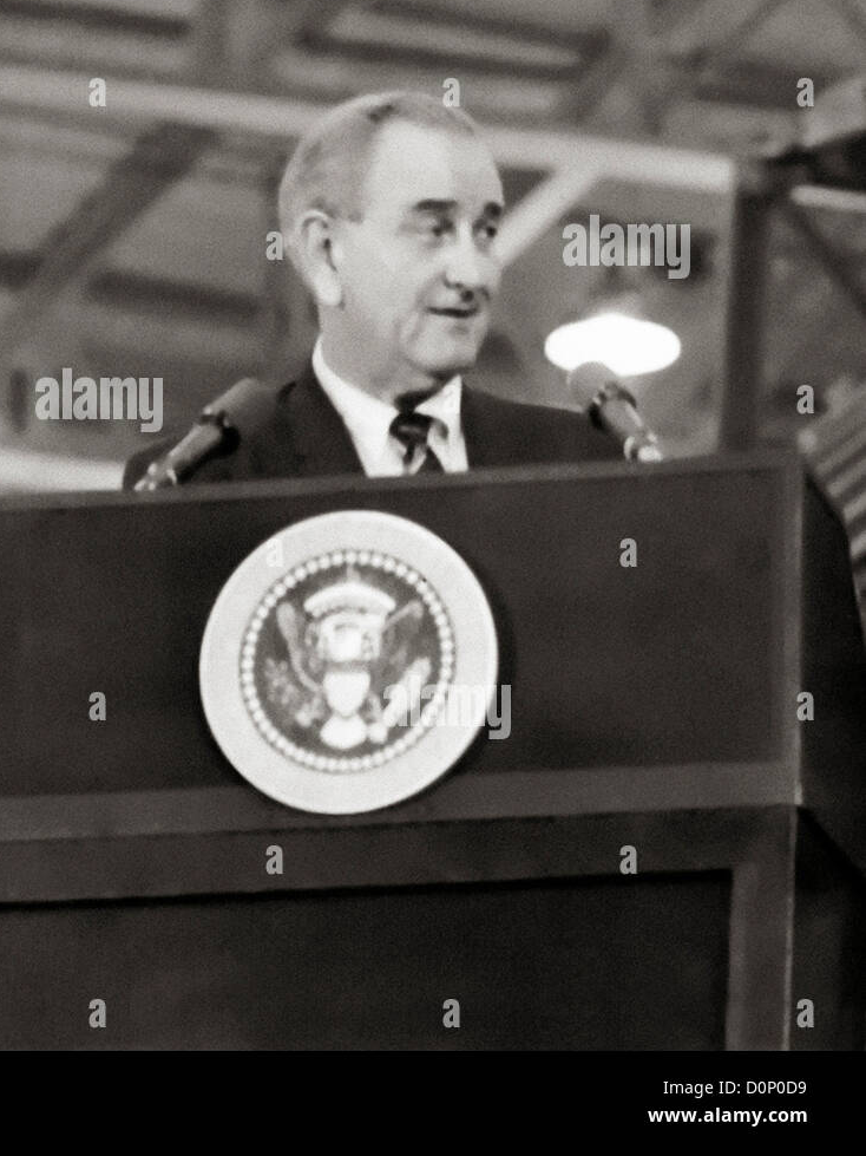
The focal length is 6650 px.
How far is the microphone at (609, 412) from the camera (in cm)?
505.2
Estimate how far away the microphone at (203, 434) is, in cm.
513.8
